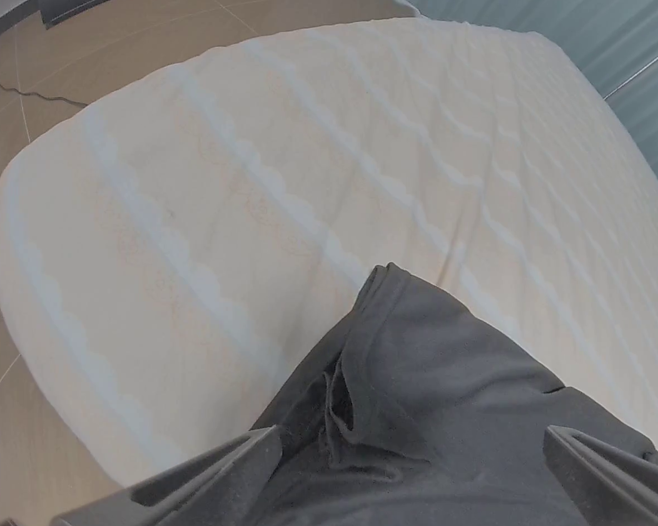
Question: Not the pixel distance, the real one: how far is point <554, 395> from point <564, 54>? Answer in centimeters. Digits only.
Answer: 125

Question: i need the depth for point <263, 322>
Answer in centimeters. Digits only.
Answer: 17

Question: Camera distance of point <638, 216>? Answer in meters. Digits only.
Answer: 0.40

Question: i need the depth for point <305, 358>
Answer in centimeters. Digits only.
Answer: 16

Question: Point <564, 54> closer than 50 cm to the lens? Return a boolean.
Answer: False

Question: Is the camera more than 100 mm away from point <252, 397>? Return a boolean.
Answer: True

